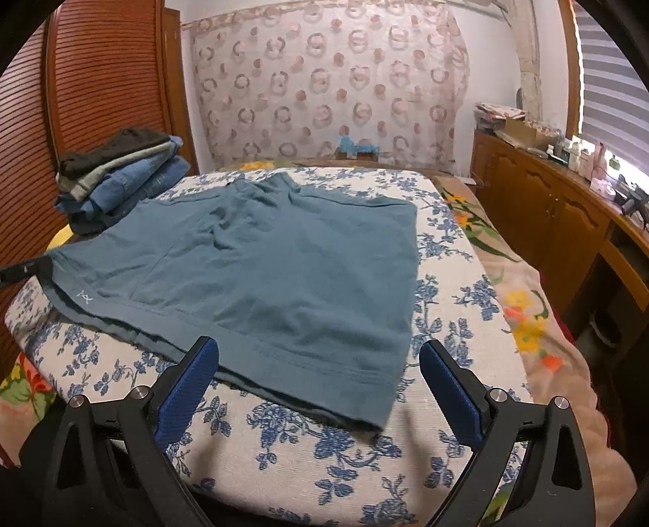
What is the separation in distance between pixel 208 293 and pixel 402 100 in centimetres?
209.0

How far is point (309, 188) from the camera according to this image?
369 millimetres

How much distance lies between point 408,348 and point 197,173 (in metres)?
2.53

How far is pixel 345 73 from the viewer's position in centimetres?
161.0

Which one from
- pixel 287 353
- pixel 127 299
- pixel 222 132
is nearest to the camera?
pixel 287 353

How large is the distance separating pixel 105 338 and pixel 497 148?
2.08 metres

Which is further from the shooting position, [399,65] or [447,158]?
[447,158]

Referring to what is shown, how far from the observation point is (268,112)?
186.2 centimetres

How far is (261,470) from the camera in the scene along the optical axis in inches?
3.80

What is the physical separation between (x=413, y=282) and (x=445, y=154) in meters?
2.10

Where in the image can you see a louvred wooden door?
(96, 74)

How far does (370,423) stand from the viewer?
106mm

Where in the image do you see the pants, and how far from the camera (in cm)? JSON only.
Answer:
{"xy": [263, 262], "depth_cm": 22.4}

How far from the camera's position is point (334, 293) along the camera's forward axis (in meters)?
0.19

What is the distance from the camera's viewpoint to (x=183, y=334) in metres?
0.16

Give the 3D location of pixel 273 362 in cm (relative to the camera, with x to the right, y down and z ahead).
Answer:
(-3.1, 6.0, 14.5)

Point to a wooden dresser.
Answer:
(555,220)

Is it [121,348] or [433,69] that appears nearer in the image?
[121,348]

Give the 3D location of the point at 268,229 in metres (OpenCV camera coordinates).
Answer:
(-0.060, -0.037, 0.270)

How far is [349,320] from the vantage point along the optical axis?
16.7cm
